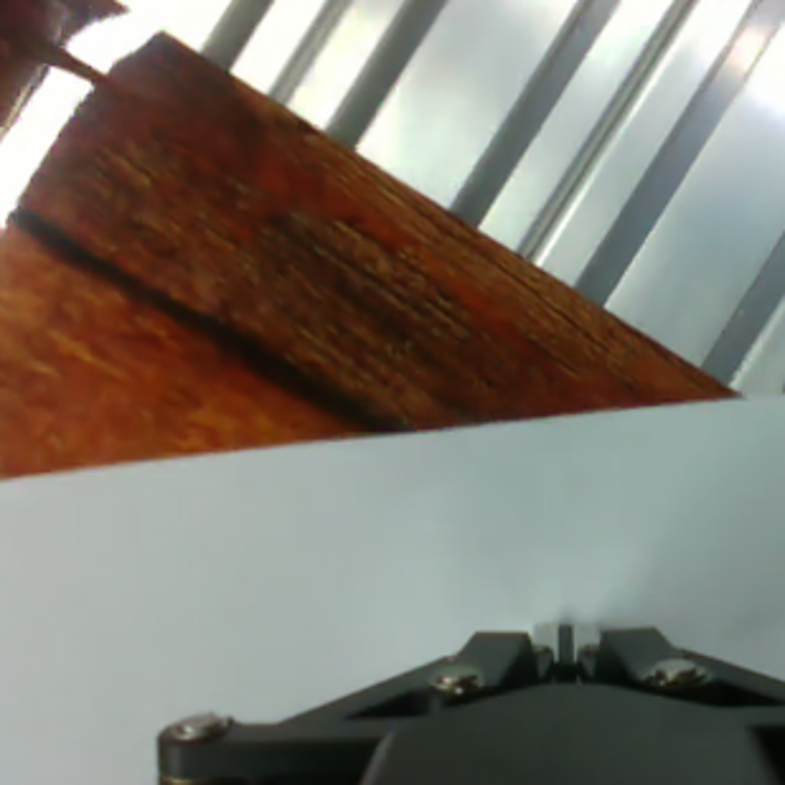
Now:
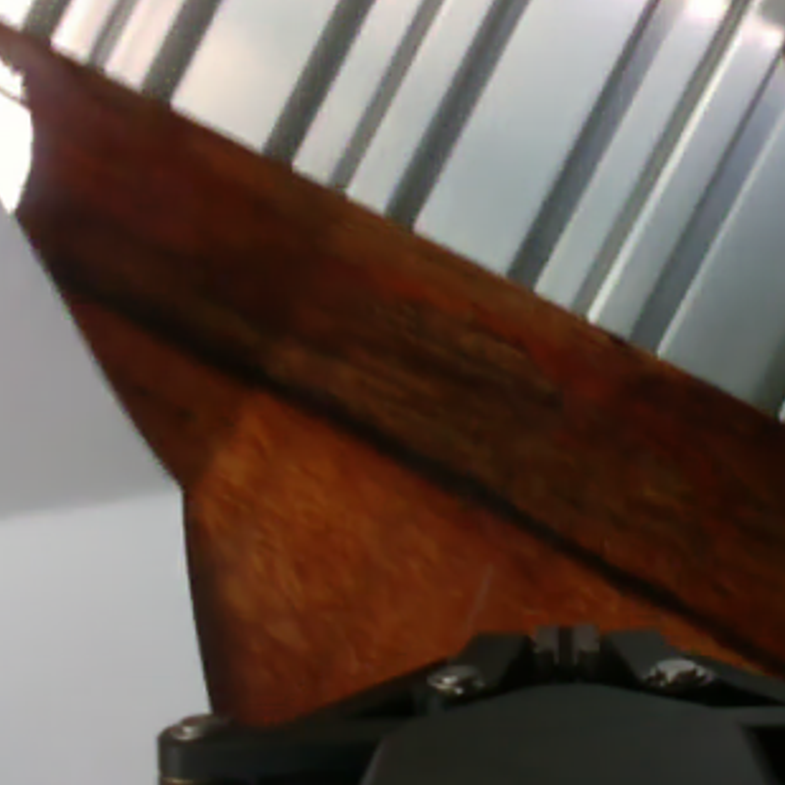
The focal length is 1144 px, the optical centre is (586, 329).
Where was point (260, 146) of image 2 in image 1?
out of view
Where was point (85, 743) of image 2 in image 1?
out of view
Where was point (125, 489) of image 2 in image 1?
out of view
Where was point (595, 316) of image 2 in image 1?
out of view
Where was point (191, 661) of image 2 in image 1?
out of view
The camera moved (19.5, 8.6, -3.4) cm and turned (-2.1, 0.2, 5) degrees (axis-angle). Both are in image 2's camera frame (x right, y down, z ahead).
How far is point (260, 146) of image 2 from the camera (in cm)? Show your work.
Same point in image 1: out of view, so can't triangulate
Depth by eye ≈ 33.4 cm
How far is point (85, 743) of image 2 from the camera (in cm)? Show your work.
Same point in image 1: out of view, so can't triangulate
Depth by eye ≈ 32.4 cm
